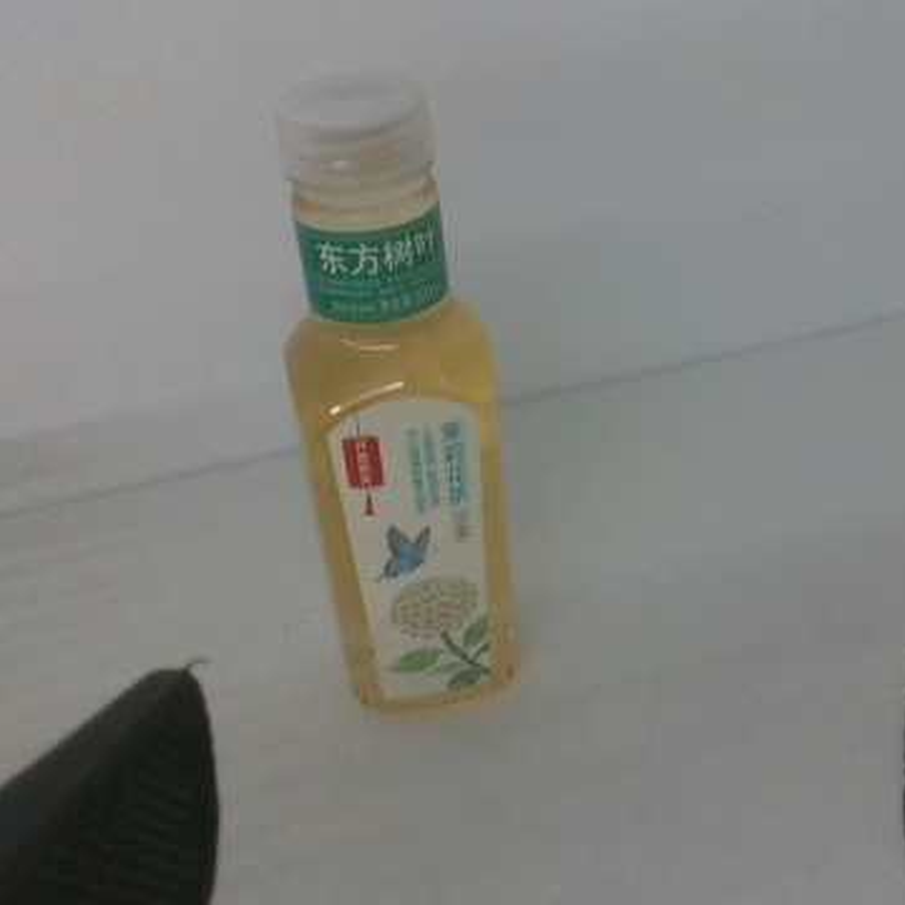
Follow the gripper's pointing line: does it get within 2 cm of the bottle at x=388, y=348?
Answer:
nope
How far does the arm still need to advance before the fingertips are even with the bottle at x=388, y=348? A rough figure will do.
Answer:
21 cm
